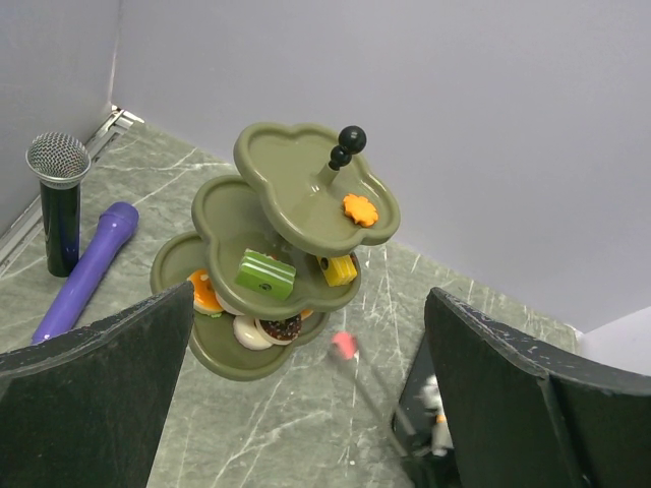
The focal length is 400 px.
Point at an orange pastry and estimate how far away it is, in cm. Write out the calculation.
Pixel: (358, 207)
Edges: (346, 196), (373, 223)
Size in the image = √((373 - 346)² + (223 - 196)²) = 38 px
True size ≈ 4.4 cm
Distance from the camera = focal length × true size / size in the image = 400 × 4.4 / 38 = 46.3 cm
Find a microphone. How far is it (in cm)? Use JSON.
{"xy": [59, 160], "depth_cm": 36.9}
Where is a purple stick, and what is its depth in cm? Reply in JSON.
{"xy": [118, 223], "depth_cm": 55.0}
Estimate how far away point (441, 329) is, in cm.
12.6
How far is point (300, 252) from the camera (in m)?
0.54
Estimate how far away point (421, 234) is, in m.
0.84
